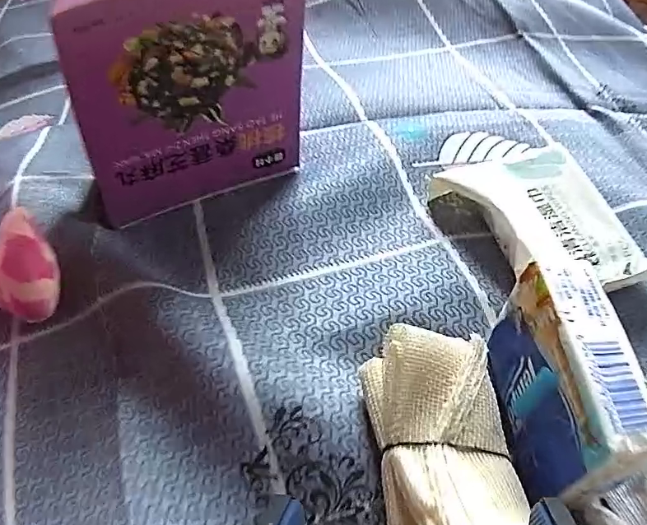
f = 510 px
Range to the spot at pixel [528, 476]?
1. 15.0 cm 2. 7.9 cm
1. 15.0 cm
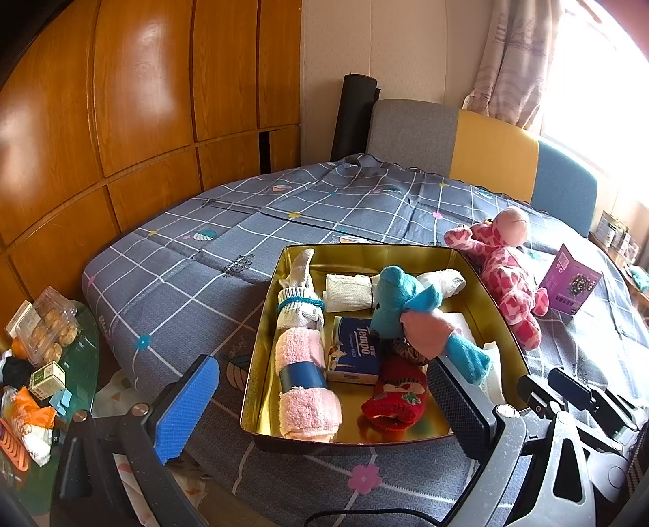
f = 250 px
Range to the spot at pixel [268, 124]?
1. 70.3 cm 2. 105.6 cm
2. 105.6 cm
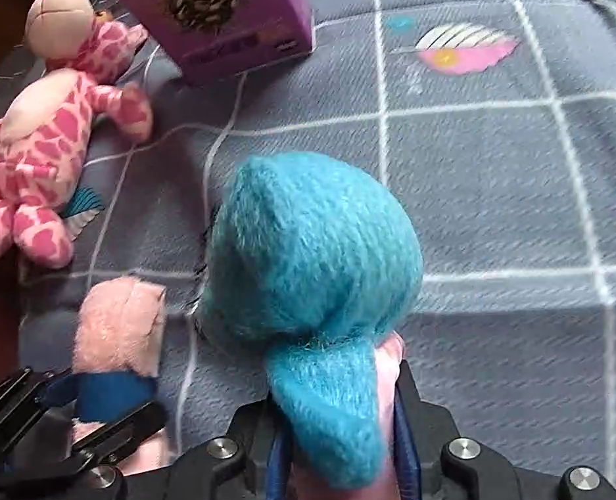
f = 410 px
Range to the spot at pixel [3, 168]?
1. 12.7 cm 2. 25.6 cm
2. 25.6 cm
